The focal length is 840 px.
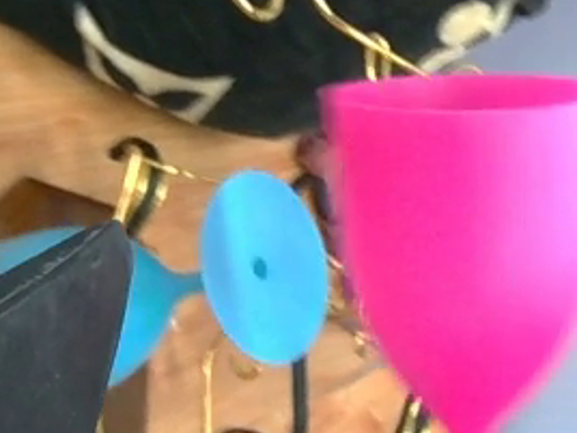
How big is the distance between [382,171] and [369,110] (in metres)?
0.017

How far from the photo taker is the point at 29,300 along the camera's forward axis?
0.355 feet

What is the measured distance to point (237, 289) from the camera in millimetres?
315

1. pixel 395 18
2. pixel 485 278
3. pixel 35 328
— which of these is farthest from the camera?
pixel 395 18

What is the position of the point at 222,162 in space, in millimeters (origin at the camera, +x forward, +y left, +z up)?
(757, 57, 49)

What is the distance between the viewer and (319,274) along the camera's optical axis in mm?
358

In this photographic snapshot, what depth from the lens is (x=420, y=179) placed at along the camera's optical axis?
21.8 cm

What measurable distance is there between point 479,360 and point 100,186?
45.4 cm

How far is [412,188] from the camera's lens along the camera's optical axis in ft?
0.723

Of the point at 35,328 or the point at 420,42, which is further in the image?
the point at 420,42

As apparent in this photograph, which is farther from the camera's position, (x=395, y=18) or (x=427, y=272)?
(x=395, y=18)

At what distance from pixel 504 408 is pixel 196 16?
0.383 m

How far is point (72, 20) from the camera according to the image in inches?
22.21

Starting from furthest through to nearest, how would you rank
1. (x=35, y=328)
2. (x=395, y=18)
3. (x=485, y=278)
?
(x=395, y=18)
(x=485, y=278)
(x=35, y=328)

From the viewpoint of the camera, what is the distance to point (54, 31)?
577 millimetres

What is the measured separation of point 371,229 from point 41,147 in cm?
42.2

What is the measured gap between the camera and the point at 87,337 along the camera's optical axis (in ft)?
0.432

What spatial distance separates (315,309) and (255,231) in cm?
4.5

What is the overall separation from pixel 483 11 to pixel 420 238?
1.301ft

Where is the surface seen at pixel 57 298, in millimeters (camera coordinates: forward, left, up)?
(118, 31, -11)

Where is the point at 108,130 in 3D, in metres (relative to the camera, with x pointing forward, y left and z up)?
(0.658, 0.138, 0.067)

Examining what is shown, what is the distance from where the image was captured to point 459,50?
62.0 centimetres
